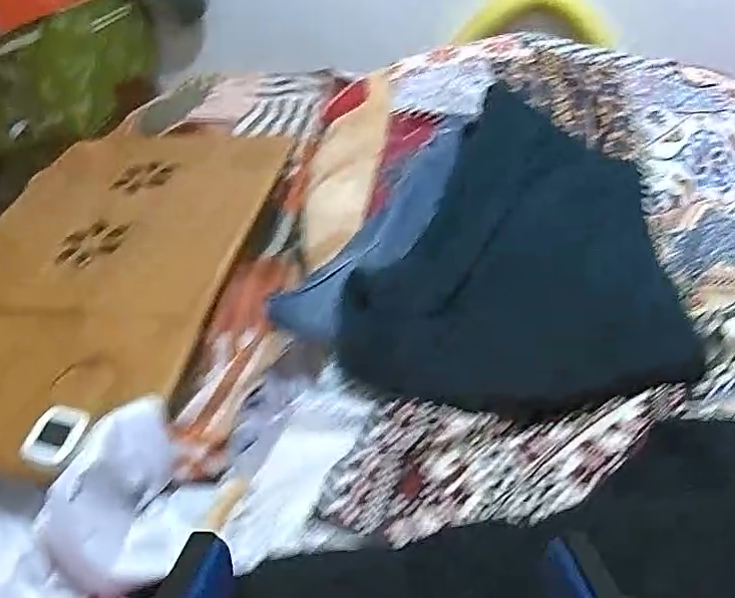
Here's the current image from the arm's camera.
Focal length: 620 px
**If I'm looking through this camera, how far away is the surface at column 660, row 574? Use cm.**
21.0 cm

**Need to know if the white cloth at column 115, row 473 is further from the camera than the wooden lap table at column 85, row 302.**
no

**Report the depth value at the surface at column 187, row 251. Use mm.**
572 mm

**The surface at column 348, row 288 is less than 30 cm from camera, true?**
no

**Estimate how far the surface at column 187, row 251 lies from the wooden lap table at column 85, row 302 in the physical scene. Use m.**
0.108 m

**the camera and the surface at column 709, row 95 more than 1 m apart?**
no

